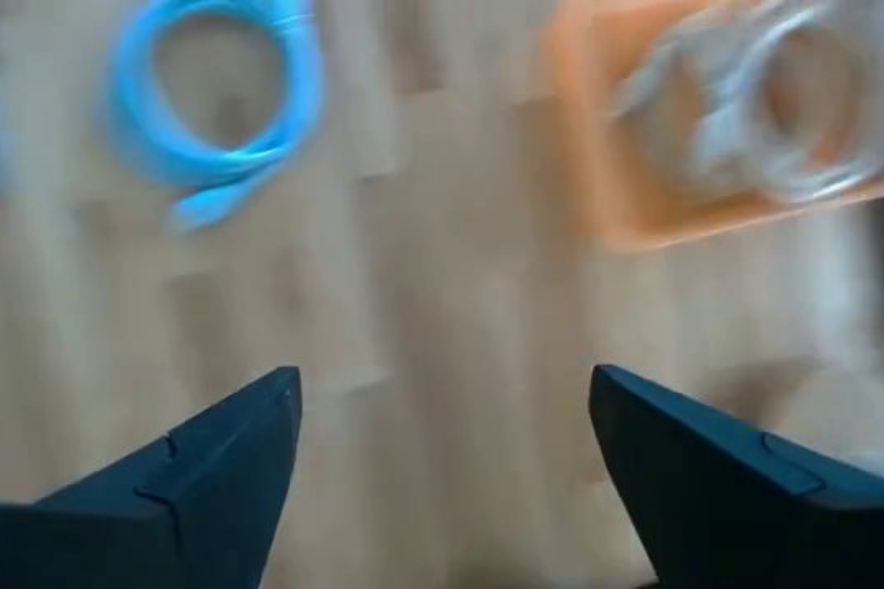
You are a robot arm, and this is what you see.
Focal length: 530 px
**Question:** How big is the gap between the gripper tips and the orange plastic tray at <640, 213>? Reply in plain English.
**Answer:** That's about 347 millimeters.

